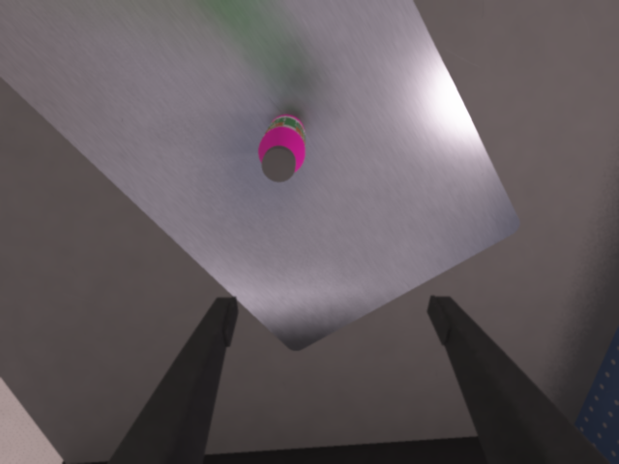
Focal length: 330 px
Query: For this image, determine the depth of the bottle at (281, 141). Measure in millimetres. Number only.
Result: 303
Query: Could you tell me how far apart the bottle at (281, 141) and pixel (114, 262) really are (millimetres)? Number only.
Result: 368
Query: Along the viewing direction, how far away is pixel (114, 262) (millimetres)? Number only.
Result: 507
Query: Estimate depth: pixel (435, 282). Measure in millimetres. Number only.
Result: 534
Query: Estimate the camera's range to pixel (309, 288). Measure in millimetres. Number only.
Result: 533
